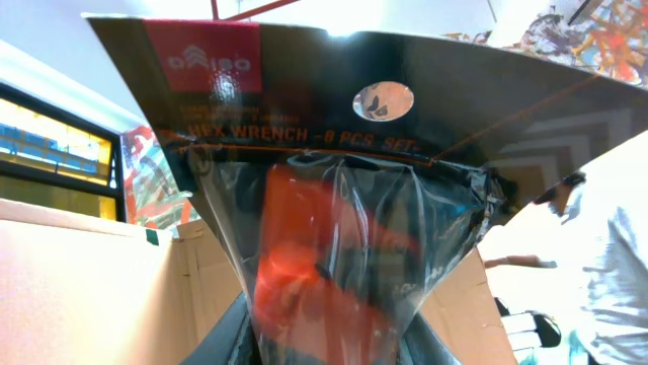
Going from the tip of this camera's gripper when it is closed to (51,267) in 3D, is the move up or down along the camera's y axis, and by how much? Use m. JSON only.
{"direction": "down", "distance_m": 0.132}

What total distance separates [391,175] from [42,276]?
31.34 inches

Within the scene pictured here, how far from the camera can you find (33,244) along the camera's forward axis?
0.629 meters

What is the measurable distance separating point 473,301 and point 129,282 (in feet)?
2.822

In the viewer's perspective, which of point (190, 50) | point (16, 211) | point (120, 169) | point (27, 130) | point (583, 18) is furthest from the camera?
point (120, 169)

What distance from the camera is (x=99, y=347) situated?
26.28 inches

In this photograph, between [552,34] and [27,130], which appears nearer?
[27,130]

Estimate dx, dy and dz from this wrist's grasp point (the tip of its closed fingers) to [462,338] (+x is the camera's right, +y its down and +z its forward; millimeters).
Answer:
(345, 353, 719)

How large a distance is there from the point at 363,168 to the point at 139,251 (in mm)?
955

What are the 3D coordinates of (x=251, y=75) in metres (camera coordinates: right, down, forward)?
(-0.015, -0.022, 0.068)

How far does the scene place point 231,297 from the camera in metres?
0.964

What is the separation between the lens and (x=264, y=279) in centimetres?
7.2

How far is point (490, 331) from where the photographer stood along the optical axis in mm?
801

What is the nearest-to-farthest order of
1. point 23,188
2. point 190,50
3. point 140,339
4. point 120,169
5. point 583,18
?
point 190,50
point 140,339
point 23,188
point 583,18
point 120,169

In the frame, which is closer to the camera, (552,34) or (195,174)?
(195,174)

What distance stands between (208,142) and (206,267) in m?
1.020

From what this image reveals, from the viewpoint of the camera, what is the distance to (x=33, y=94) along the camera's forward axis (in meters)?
2.012

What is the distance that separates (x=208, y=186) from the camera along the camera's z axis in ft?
0.260

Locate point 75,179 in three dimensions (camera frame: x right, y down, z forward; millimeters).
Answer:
(-1634, -22, 2134)

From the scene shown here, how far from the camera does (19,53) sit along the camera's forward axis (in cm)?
187.5

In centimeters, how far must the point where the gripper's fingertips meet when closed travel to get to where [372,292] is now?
2.6

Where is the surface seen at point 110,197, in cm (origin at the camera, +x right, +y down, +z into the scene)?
(-155.3, 10.1, 236.9)

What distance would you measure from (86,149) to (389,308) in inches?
111.23

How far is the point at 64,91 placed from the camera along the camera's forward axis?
6.980 feet

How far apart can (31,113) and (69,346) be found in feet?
6.814

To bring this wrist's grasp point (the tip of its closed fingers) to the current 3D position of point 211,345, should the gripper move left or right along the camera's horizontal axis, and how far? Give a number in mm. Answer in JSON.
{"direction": "left", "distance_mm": 20}

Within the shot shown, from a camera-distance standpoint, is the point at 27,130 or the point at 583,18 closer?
the point at 27,130
